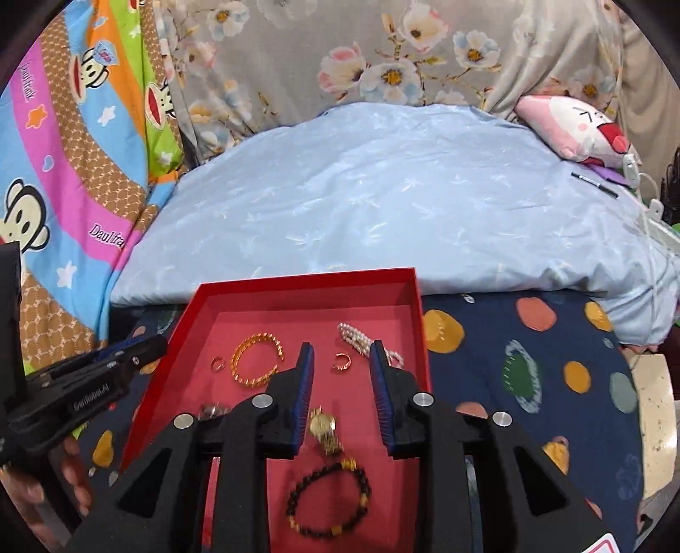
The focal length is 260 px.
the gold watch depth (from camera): 178 mm
